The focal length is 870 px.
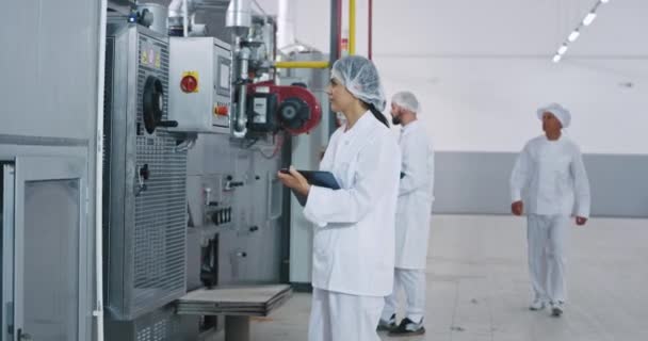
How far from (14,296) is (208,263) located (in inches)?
99.9

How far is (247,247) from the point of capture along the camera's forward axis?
18.1ft

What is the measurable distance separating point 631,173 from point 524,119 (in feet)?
7.32

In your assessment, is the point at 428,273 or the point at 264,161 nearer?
the point at 264,161

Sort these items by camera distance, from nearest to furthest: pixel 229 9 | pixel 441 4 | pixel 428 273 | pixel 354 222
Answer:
pixel 354 222
pixel 229 9
pixel 428 273
pixel 441 4

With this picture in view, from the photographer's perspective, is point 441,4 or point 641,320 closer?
point 641,320

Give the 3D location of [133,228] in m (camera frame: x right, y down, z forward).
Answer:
(-0.74, 0.23, 3.38)

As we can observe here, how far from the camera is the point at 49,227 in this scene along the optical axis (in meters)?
2.54

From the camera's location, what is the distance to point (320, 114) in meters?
5.91

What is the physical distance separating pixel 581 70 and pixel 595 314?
10765 mm

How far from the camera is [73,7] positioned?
257 cm

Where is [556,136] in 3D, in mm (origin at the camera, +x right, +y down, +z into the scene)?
(1653, -238, 6199)

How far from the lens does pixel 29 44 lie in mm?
2297

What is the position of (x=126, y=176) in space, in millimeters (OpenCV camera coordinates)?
(-760, 23, 3359)

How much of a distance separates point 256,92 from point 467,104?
11.5m

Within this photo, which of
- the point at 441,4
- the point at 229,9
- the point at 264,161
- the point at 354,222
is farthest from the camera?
the point at 441,4

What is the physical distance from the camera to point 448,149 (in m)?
16.6

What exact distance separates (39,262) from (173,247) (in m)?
1.31

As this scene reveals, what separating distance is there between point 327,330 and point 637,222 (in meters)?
13.5

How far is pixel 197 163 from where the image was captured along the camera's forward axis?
4.35 meters

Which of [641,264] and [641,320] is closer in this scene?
[641,320]

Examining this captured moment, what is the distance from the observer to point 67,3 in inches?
99.8

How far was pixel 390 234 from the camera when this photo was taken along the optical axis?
315cm
